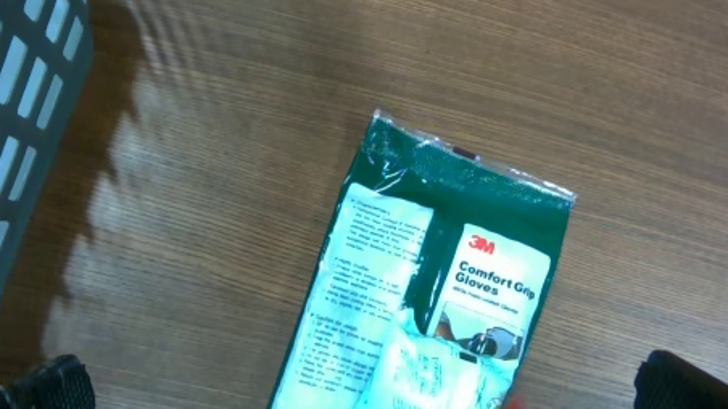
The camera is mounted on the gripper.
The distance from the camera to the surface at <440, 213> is 304 mm.
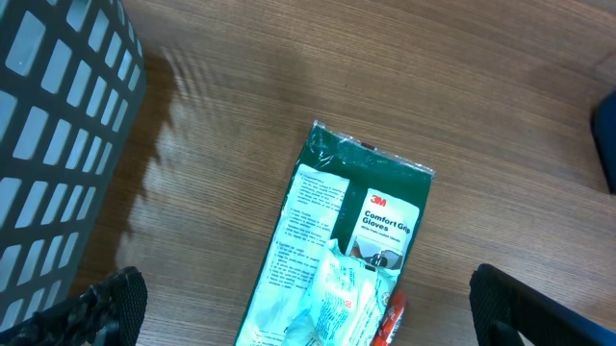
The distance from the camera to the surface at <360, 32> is 341 mm.
